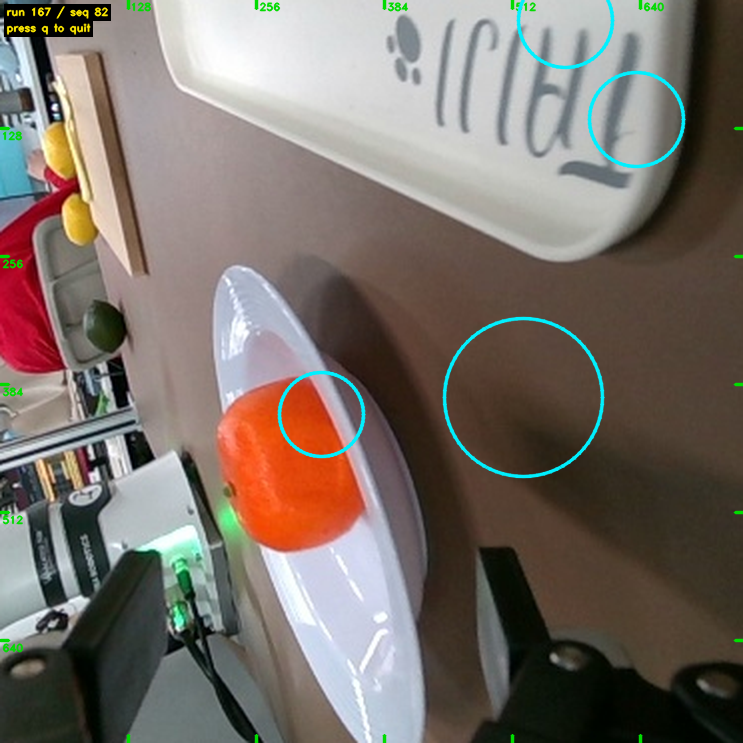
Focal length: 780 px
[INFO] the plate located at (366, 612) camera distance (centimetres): 35
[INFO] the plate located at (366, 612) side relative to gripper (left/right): right
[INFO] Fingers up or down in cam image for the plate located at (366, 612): down
